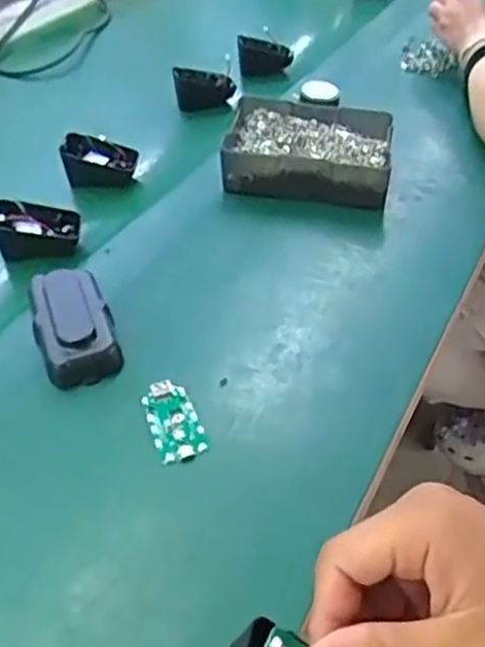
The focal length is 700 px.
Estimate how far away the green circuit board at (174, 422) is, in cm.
46.3
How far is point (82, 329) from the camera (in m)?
0.493
